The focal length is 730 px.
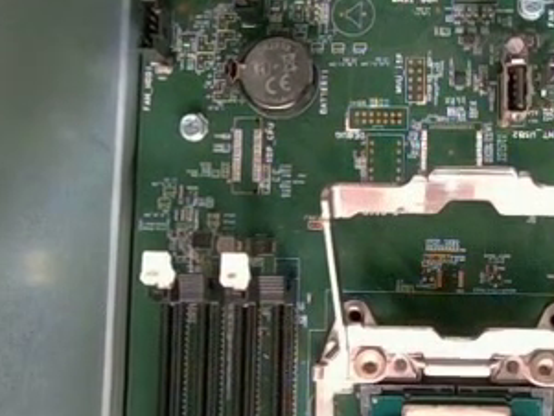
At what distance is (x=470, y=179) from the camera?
139mm

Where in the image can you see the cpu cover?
(472, 196)

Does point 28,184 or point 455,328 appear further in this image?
point 455,328

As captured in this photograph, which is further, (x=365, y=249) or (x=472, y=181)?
(x=365, y=249)

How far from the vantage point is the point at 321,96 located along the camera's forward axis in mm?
207

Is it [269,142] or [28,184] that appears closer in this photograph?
[28,184]

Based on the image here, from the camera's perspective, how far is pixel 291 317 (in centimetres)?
19.9

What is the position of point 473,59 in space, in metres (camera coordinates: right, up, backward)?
(0.055, 0.042, -0.199)

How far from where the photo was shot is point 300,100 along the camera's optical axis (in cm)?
20.3

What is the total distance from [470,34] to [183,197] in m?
0.09

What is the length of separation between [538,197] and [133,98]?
0.398ft

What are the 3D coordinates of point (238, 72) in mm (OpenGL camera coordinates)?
(-10, 37, -204)

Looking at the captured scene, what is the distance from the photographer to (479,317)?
192 mm

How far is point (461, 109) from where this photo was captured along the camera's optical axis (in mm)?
198

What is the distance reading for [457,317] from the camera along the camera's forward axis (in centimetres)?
19.3

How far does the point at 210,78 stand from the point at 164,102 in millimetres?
15

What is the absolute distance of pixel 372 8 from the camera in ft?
0.68

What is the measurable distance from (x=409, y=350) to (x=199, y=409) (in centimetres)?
5.9
